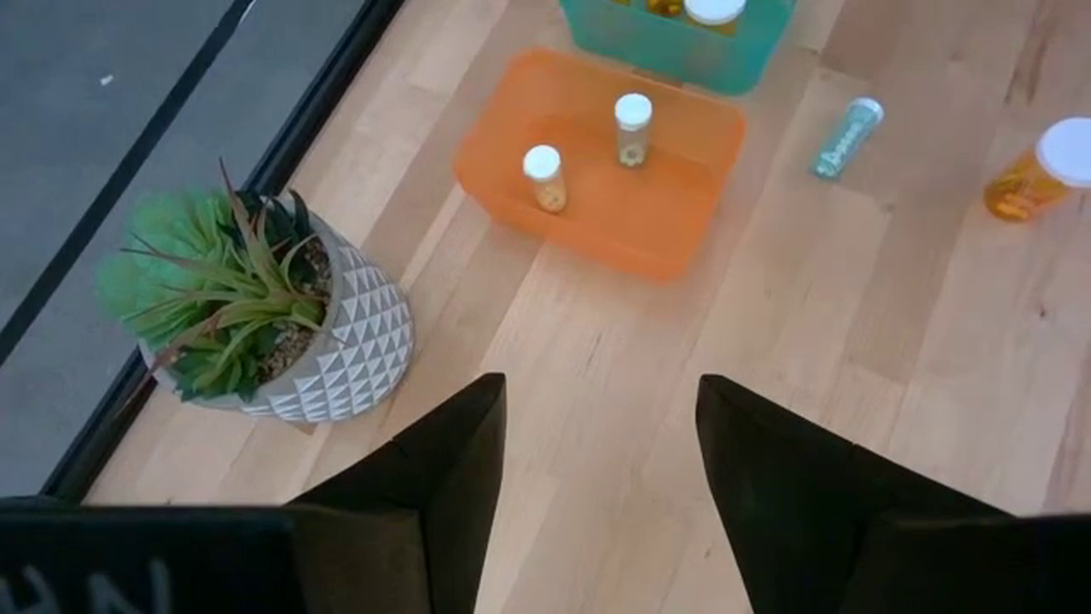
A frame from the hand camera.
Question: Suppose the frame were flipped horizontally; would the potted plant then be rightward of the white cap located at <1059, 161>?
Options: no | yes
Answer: yes

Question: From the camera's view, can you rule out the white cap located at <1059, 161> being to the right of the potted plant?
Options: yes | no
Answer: no

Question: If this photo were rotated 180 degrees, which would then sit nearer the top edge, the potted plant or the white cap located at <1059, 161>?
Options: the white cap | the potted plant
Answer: the potted plant

